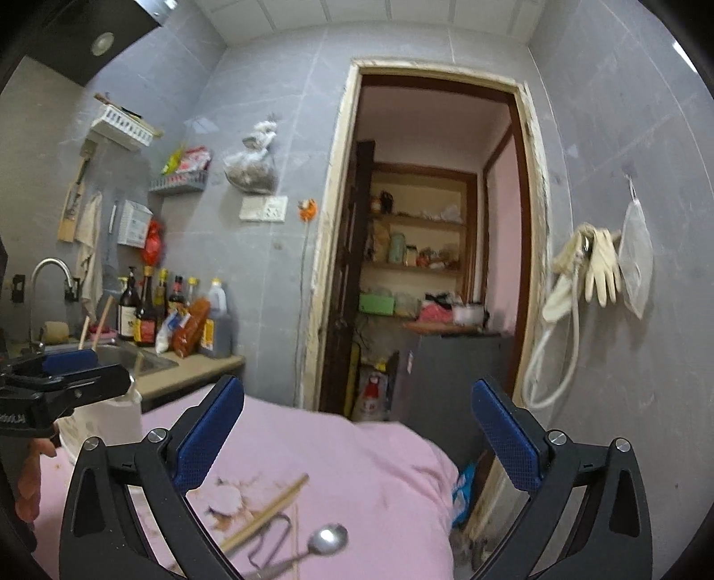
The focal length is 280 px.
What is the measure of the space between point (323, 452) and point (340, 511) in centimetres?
13.3

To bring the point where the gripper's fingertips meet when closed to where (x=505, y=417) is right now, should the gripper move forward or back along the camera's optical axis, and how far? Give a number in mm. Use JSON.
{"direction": "back", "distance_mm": 50}

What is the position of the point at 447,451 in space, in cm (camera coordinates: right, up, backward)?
(44.8, -73.9, -111.8)

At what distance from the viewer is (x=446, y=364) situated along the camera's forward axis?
3.706 ft

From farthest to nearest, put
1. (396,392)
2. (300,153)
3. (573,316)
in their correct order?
(396,392)
(300,153)
(573,316)

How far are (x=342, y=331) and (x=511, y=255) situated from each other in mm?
1061

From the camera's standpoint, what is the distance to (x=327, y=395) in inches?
41.19

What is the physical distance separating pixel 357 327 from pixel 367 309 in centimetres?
21.1

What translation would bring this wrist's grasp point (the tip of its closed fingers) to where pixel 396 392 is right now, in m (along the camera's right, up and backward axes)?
(0.239, -0.501, -1.354)

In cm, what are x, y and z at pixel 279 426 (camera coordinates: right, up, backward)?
(-13.4, -22.9, -43.9)

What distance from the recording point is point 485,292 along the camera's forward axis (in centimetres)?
178.0

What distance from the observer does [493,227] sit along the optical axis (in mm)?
1669

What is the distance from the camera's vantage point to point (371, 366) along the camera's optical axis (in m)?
2.036

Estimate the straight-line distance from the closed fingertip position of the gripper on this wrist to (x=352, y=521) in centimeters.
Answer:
23.9

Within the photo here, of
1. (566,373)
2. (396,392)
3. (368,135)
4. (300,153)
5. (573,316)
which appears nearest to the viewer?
(573,316)

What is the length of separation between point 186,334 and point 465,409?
1.178m

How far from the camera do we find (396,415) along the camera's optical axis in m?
1.408

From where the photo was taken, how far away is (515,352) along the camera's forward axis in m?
0.842

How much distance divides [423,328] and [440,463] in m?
0.918

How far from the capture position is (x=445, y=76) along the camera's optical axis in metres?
0.826

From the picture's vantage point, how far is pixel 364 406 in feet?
5.667

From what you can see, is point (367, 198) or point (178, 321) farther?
point (367, 198)

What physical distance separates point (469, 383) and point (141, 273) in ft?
4.839

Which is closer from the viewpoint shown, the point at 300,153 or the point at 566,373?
the point at 566,373

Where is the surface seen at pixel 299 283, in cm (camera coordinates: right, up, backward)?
(-17.0, 4.4, -84.6)

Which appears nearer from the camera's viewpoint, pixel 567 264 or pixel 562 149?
pixel 567 264

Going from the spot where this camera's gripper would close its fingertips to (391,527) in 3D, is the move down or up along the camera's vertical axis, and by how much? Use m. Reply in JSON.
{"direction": "down", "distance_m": 0.218}
